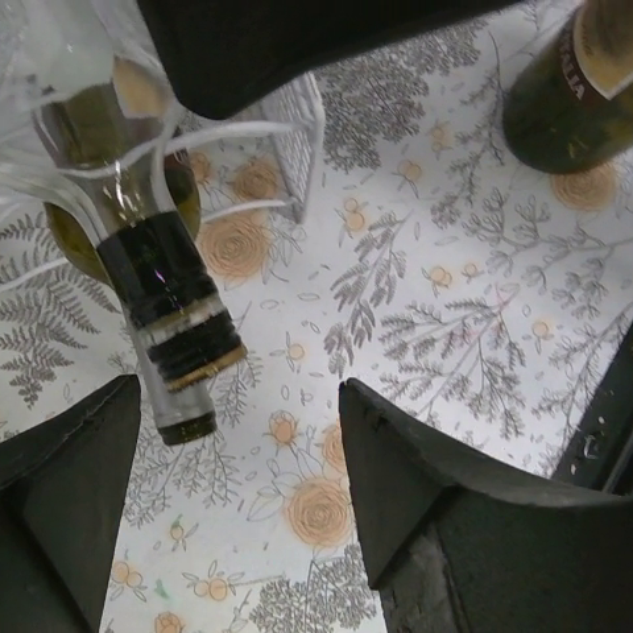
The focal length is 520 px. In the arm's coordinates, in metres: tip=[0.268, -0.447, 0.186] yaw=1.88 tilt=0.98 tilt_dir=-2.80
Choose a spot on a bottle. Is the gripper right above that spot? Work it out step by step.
Bottle: at (586, 102)
Going straight down, the gripper lands at: (251, 383)
Offset right in the picture ≈ 0.162 m
Offset up in the picture ≈ 0.135 m
Picture right, in the arm's axes = (cos(yaw), sin(yaw)) = (cos(1.88), sin(1.88)) = (-0.304, 0.953)
Picture up, in the arm's axes = (-sin(yaw), cos(yaw)) = (-0.953, -0.304)
Move = offset right * picture right + offset up * picture up = 0.162 * (-0.304, 0.953) + 0.135 * (-0.953, -0.304) = (-0.178, 0.113) m
Target = tip + move = (0.268, -0.447) + (-0.178, 0.113) = (0.090, -0.334) m
Length of the move = sqrt((-0.178)^2 + 0.113^2) = 0.211 m
Lined up (within 0.02 m)? 0.211 >= 0.02, so no
